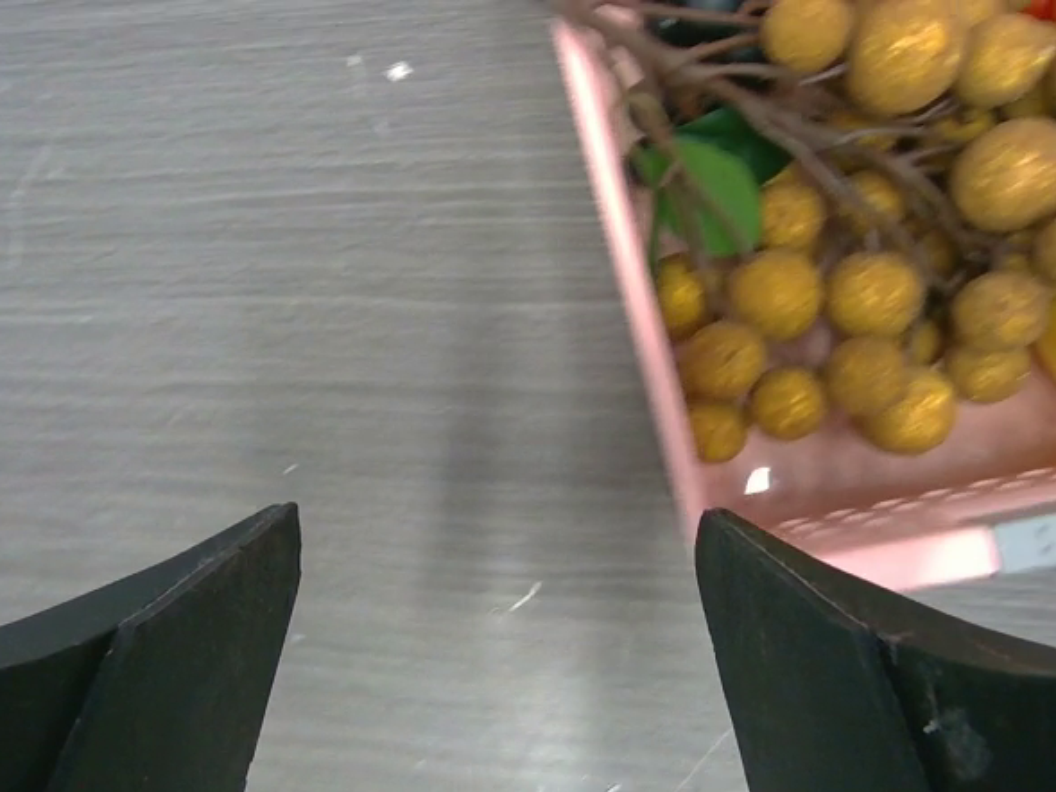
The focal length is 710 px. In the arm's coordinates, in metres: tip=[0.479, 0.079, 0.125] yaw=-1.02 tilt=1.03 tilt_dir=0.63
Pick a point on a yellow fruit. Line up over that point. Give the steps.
Yellow fruit: at (1013, 178)
Spot straight below the gripper: (538, 530)
Gap right in the picture ~ 0.127 m
Gap up in the picture ~ 0.084 m
Picture right, in the arm's axes = (cos(yaw), sin(yaw)) = (cos(-1.02), sin(-1.02)) = (0.523, -0.852)
Picture up, in the arm's axes = (-sin(yaw), cos(yaw)) = (0.852, 0.523)
Move = gap right * picture right + gap up * picture up = 0.127 * (0.523, -0.852) + 0.084 * (0.852, 0.523) = (0.138, -0.064) m
Goal = tip + move = (0.479, 0.079) + (0.138, -0.064) = (0.617, 0.015) m
Length of the move = sqrt(0.138**2 + (-0.064)**2) = 0.152 m
Lined up already (within 0.02 m)? 0.152 >= 0.02, so no
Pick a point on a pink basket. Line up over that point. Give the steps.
Pink basket: at (906, 524)
Spot straight below the gripper: (538, 530)
Gap right in the picture ~ 0.100 m
Gap up in the picture ~ -0.001 m
Picture right, in the arm's axes = (cos(yaw), sin(yaw)) = (cos(-1.02), sin(-1.02)) = (0.523, -0.852)
Picture up, in the arm's axes = (-sin(yaw), cos(yaw)) = (0.852, 0.523)
Move = gap right * picture right + gap up * picture up = 0.100 * (0.523, -0.852) + (-0.001) * (0.852, 0.523) = (0.051, -0.086) m
Goal = tip + move = (0.479, 0.079) + (0.051, -0.086) = (0.530, -0.007) m
Length of the move = sqrt(0.051**2 + (-0.086)**2) = 0.100 m
Lined up already (within 0.02 m)? 0.100 >= 0.02, so no
